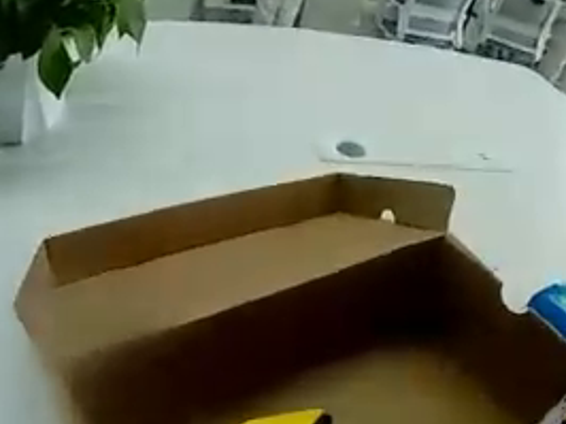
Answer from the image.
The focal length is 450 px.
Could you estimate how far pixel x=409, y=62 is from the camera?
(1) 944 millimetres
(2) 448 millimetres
(1) 944 millimetres

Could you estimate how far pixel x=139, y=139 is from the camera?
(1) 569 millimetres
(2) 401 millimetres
(1) 569 millimetres

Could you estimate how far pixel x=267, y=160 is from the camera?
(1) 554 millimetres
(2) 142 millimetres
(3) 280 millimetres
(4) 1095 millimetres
(1) 554 millimetres

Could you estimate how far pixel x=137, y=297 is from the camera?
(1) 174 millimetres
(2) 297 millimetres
(2) 297 millimetres

